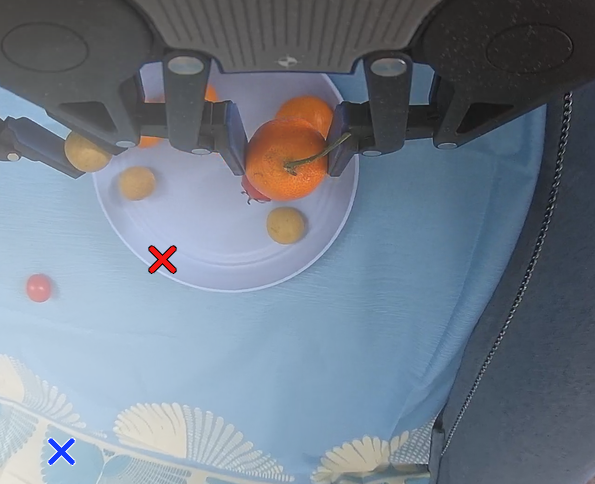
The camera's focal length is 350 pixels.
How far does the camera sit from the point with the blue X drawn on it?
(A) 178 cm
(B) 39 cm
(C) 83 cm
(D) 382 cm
(B)
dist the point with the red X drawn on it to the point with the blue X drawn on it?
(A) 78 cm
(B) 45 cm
(B)
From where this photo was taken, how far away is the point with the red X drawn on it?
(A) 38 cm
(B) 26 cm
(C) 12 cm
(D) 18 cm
(B)
